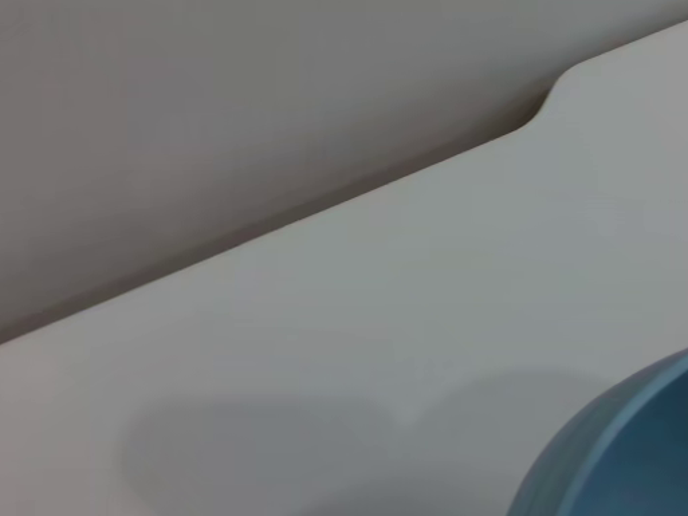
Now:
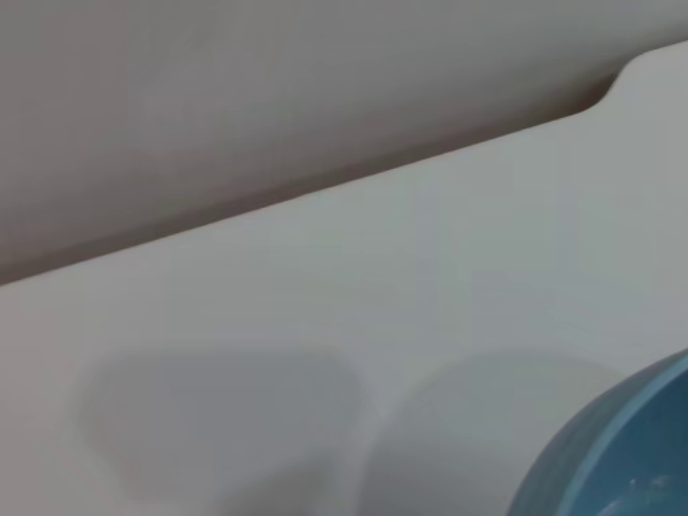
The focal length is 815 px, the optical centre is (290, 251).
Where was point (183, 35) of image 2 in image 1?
[101, 100]
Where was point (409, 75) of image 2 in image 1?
[339, 112]
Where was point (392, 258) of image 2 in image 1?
[336, 292]
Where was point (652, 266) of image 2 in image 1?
[593, 274]
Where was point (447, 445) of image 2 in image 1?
[400, 475]
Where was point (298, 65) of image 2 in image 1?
[224, 114]
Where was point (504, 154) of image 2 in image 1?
[441, 179]
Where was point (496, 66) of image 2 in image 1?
[426, 94]
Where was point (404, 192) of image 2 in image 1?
[344, 226]
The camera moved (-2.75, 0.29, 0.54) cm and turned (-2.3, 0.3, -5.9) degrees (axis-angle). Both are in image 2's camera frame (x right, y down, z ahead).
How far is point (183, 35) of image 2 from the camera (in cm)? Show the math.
In image 1: (101, 100)
Lens distortion: small
Corrected for the turn = (101, 100) rotated by (2.3, -0.3, 5.9) degrees = (113, 47)
Disparity in x = 113 - 183 = -70 px
Pixels from centre = 113 - 290 = -177 px
Depth = (focal length · move right - pixels from centre · move ahead) / disparity = (815 · (-2.75) - (-177) · 0.54) / (-70) = (-2241.25 - (-95.58)) / (-70) = -2145.67 / (-70) = 30.7 cm
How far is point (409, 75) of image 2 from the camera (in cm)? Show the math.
In image 1: (339, 112)
Lens distortion: small
Corrected for the turn = (339, 112) rotated by (2.3, -0.3, 5.9) degrees = (351, 84)
Disparity in x = 351 - 409 = -58 px
Pixels from centre = 351 - 290 = 61 px
Depth = (focal length · move right - pixels from centre · move ahead) / disparity = (815 · (-2.75) - 61 · 0.54) / (-58) = (-2241.25 - 32.94) / (-58) = -2274.19 / (-58) = 39.2 cm
